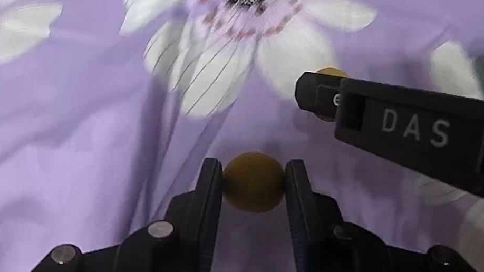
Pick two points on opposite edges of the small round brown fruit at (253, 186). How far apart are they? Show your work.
Physical span ~ 2.5 cm
Opposite edges: (252, 213), (255, 152)
Apparent span = sqrt((255 - 252)**2 + (213 - 152)**2) = 61 px
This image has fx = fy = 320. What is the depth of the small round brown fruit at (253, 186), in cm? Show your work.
Depth = focal length * physical span / apparent span = 320 * 2.5 / 61 = 13.1 cm
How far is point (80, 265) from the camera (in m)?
0.066
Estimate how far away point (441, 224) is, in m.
0.193
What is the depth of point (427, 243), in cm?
18.4
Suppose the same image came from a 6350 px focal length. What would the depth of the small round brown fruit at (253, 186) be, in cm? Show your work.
Depth = focal length * physical span / apparent span = 6350 * 2.5 / 61 = 260.2 cm
